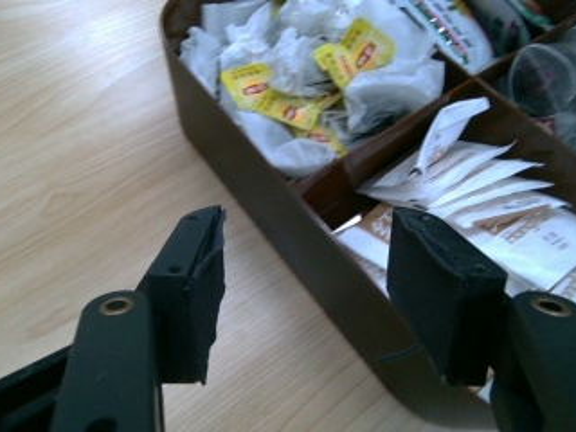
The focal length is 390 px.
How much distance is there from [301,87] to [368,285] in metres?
0.11

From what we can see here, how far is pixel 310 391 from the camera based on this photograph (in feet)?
0.57

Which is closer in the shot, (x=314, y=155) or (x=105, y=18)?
(x=314, y=155)

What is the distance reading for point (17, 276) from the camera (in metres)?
0.18

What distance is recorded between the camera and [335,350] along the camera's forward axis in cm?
18.3

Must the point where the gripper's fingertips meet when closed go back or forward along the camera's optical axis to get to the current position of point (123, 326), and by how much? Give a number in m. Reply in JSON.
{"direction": "back", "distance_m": 0.051}

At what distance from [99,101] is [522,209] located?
0.794 ft

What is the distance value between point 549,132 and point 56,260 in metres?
0.26

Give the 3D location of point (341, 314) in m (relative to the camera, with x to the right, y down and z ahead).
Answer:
(0.023, 0.043, 0.172)

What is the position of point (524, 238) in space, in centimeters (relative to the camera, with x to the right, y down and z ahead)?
(10.3, 1.0, 17.2)

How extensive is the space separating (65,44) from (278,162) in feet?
0.65

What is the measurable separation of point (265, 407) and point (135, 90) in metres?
0.20

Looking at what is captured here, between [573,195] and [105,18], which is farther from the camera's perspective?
[105,18]

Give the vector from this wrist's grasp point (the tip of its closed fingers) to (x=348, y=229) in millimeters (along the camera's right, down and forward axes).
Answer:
(23, -1, 71)

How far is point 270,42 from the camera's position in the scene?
0.729 feet

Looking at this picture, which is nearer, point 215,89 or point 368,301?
point 368,301

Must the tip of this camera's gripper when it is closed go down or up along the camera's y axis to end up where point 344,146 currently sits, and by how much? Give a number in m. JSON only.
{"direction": "up", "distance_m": 0.044}

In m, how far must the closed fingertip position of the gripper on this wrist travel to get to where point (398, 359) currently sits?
0.07

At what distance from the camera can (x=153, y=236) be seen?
0.20 meters

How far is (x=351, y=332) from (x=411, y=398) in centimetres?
3.5

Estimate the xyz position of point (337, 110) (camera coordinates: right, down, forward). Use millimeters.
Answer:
(26, -56, 210)

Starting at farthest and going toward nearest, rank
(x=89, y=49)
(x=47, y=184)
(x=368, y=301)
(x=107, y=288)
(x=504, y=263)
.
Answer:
(x=89, y=49)
(x=47, y=184)
(x=107, y=288)
(x=504, y=263)
(x=368, y=301)

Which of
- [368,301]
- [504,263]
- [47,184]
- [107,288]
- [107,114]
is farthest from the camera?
[107,114]

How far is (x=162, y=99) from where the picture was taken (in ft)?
0.81

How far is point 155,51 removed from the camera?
0.27 metres

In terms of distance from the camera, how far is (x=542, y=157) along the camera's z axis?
0.19m

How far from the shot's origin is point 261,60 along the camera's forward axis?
21.9cm
